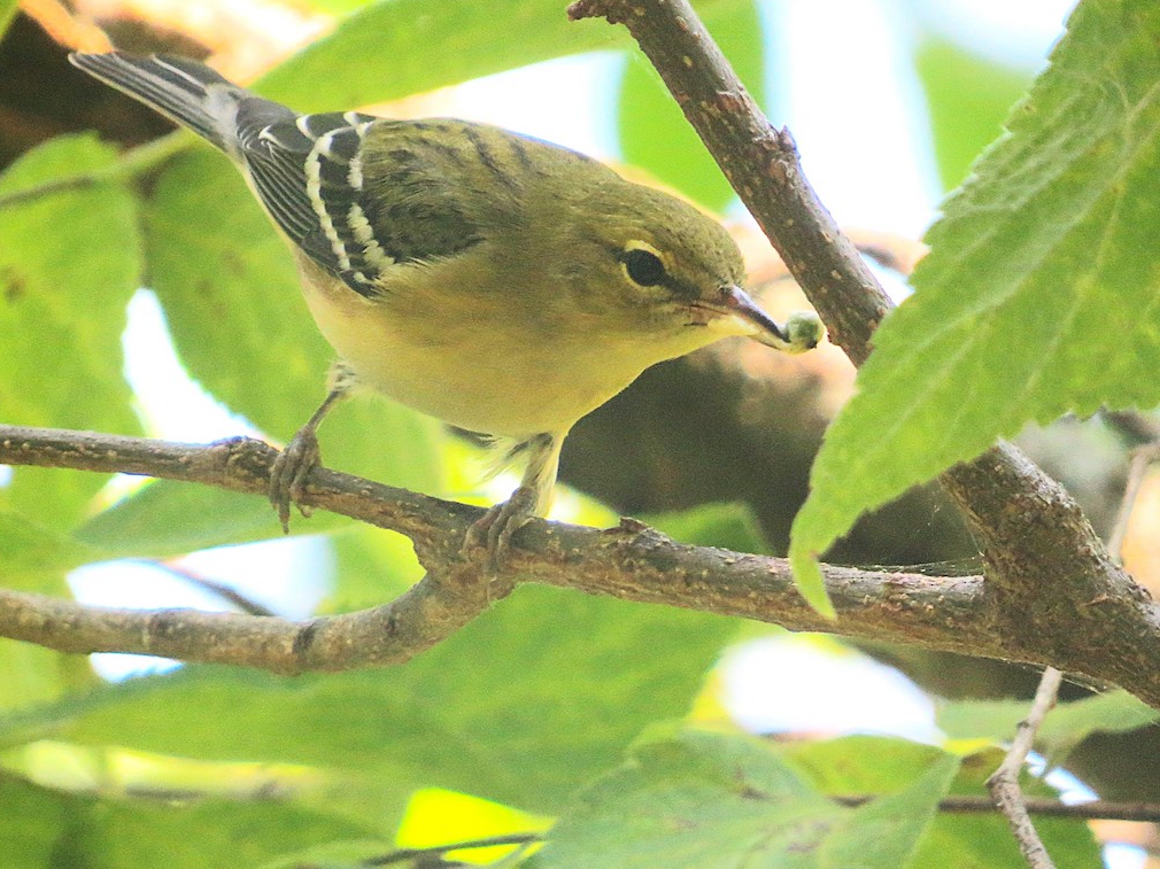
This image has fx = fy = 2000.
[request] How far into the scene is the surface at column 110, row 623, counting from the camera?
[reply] Roughly 23.1cm.
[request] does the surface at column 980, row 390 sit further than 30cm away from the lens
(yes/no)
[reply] No.
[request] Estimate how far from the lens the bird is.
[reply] Roughly 30.4cm.
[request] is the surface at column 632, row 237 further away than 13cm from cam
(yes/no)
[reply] Yes.
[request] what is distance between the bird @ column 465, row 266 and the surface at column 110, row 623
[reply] Roughly 9.5cm.
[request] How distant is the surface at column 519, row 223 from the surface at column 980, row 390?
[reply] Roughly 15.2cm.
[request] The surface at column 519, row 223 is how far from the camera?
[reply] Roughly 31.0cm.
